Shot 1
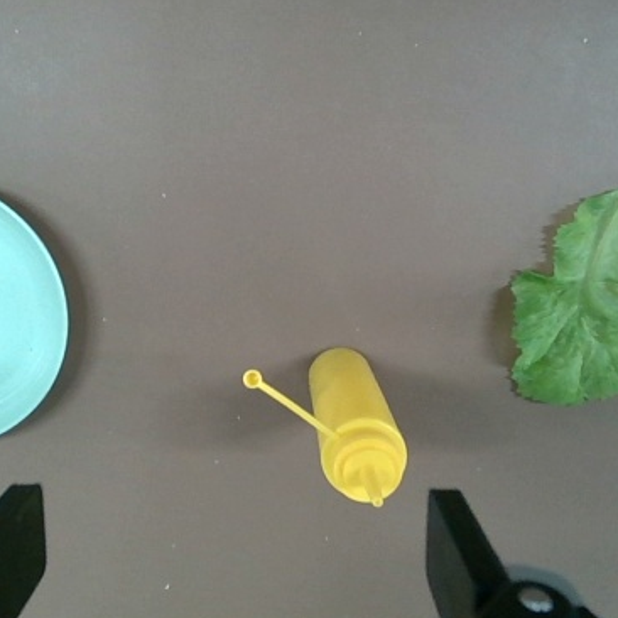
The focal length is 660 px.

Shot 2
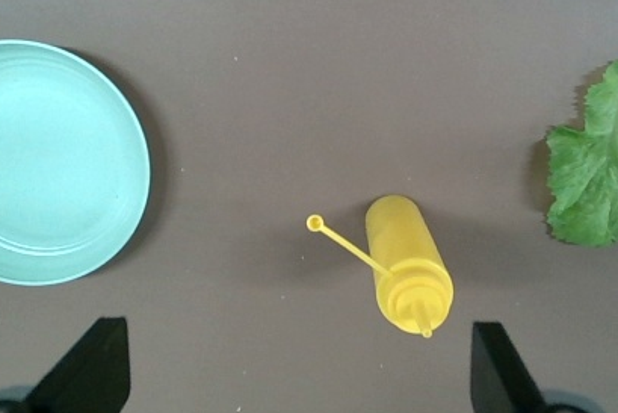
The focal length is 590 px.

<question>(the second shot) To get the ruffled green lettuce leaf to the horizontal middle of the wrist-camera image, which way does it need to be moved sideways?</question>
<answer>left</answer>
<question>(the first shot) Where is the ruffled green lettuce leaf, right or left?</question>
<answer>right</answer>
